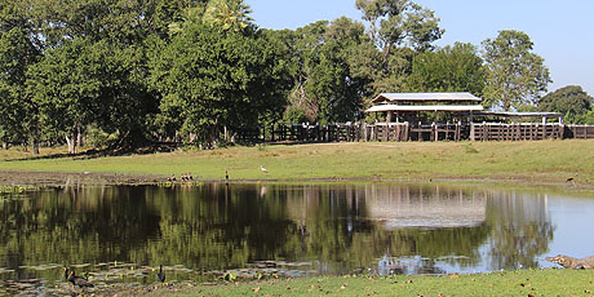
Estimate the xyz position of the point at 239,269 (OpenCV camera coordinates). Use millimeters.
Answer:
(-1472, 3091, 19502)

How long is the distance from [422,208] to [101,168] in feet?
119

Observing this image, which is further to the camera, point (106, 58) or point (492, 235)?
point (106, 58)

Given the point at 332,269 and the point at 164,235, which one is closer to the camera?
the point at 332,269

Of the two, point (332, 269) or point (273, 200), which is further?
point (273, 200)

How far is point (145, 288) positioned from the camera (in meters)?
16.9

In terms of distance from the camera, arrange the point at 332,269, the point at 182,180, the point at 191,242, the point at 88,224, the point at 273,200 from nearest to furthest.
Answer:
the point at 332,269
the point at 191,242
the point at 88,224
the point at 273,200
the point at 182,180

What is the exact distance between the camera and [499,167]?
50.6 metres

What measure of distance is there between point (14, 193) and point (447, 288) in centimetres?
3240

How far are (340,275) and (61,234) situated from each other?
12116mm

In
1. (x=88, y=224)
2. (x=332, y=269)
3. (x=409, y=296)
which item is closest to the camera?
(x=409, y=296)

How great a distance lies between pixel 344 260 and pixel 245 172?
3286cm

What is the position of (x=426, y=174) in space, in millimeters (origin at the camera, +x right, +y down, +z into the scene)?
(8365, 1706, 49137)

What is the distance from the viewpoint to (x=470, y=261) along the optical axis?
66.4 ft

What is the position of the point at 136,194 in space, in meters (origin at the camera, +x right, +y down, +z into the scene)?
(-8.58, 2.44, 40.56)

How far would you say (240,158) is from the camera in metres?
62.8

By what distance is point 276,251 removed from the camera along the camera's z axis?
22273mm

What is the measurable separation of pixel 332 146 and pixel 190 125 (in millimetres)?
14784

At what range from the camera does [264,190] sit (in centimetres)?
4213

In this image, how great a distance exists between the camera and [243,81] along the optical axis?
69544mm

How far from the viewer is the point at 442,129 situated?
7327 centimetres

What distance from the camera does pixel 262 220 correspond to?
29.2m

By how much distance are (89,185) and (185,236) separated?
77.0 feet
